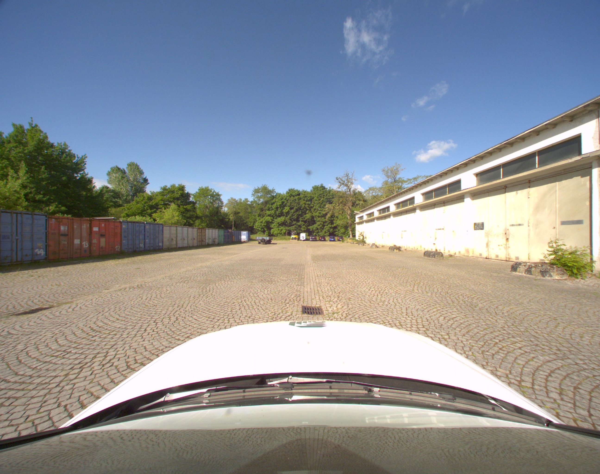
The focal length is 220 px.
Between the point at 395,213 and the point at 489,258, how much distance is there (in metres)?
12.9

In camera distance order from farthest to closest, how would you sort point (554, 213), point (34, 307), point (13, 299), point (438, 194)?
1. point (438, 194)
2. point (554, 213)
3. point (13, 299)
4. point (34, 307)

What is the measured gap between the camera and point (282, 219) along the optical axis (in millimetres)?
70650

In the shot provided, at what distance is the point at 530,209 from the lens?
9773 millimetres

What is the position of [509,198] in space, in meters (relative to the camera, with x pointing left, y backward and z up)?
(-9.86, -10.79, 1.78)

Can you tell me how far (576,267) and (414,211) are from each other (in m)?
14.1

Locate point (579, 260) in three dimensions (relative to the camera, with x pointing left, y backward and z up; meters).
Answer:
(-8.26, -6.74, -0.72)

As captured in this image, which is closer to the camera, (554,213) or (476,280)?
(476,280)

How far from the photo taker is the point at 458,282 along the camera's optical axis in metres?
6.62

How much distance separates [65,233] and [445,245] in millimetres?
24179

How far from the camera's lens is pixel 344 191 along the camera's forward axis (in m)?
51.9

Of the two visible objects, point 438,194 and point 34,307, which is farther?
point 438,194

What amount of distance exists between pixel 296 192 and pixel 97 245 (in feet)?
212

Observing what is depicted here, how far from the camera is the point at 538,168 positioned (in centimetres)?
900

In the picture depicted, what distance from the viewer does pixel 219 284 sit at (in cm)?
691

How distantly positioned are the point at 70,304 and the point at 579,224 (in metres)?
15.6

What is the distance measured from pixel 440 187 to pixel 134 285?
18671 mm

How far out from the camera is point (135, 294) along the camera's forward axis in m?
5.82

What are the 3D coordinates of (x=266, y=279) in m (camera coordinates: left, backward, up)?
(1.30, -7.80, -1.52)

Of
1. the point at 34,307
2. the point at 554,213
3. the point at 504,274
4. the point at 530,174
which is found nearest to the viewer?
the point at 34,307

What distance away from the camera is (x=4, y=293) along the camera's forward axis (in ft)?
19.6

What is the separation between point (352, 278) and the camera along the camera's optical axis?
7.89m
